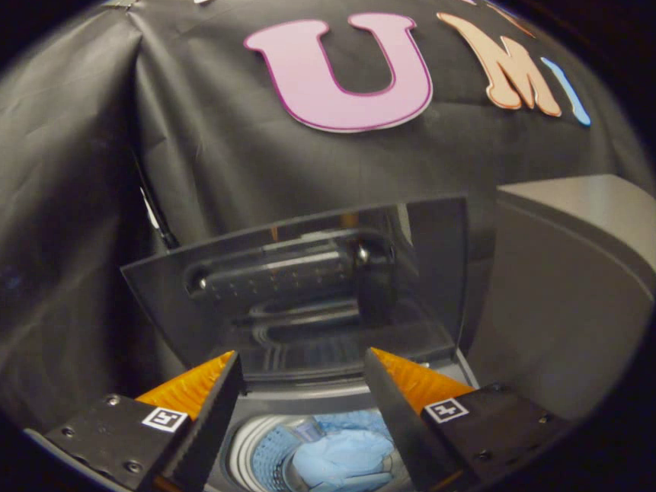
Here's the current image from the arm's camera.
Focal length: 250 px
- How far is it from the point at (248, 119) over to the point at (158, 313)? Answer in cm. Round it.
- 37 centimetres.
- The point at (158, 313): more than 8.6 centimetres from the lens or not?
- Yes.
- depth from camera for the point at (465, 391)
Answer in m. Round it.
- 0.08 metres.
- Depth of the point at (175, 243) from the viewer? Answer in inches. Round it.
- 16 inches.
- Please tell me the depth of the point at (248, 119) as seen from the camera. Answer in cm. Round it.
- 36 centimetres.
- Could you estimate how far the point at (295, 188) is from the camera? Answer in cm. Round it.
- 42 centimetres.
